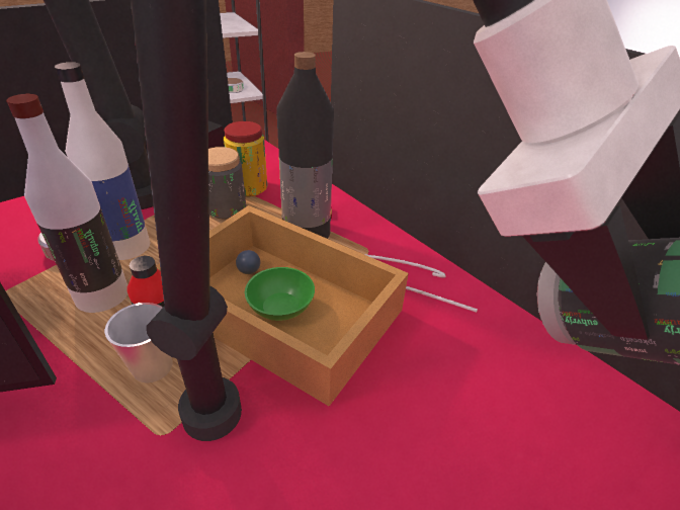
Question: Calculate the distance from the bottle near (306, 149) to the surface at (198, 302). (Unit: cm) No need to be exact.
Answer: 36 centimetres

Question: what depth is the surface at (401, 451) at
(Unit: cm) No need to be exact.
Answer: 52 centimetres

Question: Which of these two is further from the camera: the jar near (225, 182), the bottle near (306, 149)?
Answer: the jar

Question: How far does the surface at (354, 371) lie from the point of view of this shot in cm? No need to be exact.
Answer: 60 centimetres

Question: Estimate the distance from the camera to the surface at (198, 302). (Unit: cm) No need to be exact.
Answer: 40 centimetres

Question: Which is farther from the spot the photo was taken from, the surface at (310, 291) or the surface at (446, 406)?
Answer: the surface at (310, 291)

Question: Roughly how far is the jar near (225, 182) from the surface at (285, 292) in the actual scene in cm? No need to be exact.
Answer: 25 centimetres

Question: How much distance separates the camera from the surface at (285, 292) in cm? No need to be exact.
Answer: 70 centimetres

